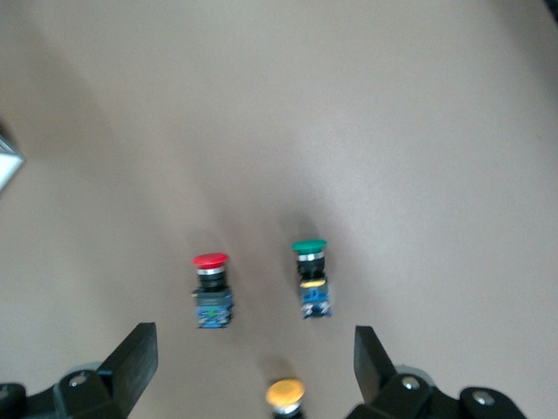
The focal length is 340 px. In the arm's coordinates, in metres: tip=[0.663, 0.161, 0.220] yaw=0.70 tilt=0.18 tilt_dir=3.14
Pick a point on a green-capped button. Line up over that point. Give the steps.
Green-capped button: at (307, 246)
Spot straight below the gripper: (294, 267)
Offset right in the picture: about 0.014 m
Offset up in the picture: about 0.022 m
Picture right, in the arm's axes = (cos(yaw), sin(yaw)) = (cos(0.70), sin(0.70)) = (0.765, 0.644)
Picture up, in the arm's axes = (-sin(yaw), cos(yaw)) = (-0.644, 0.765)
Move = offset right * picture right + offset up * picture up = 0.014 * (0.765, 0.644) + 0.022 * (-0.644, 0.765) = (-0.003, 0.026) m
Target = tip + move = (0.663, 0.161) + (-0.003, 0.026) = (0.660, 0.187) m
Length of the move = sqrt((-0.003)^2 + 0.026^2) = 0.026 m
Lined up before moving (within 0.02 m)? 0.026 >= 0.02, so no
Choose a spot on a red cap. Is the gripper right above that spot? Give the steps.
Red cap: at (210, 261)
Spot straight below the gripper: (294, 267)
Offset right in the picture: about -0.090 m
Offset up in the picture: about 0.006 m
Picture right, in the arm's axes = (cos(yaw), sin(yaw)) = (cos(0.70), sin(0.70)) = (0.765, 0.644)
Picture up, in the arm's axes = (-sin(yaw), cos(yaw)) = (-0.644, 0.765)
Move = offset right * picture right + offset up * picture up = -0.090 * (0.765, 0.644) + 0.006 * (-0.644, 0.765) = (-0.073, -0.053) m
Target = tip + move = (0.663, 0.161) + (-0.073, -0.053) = (0.590, 0.108) m
Length of the move = sqrt((-0.073)^2 + (-0.053)^2) = 0.090 m
Lined up (within 0.02 m)? 0.090 >= 0.02, so no
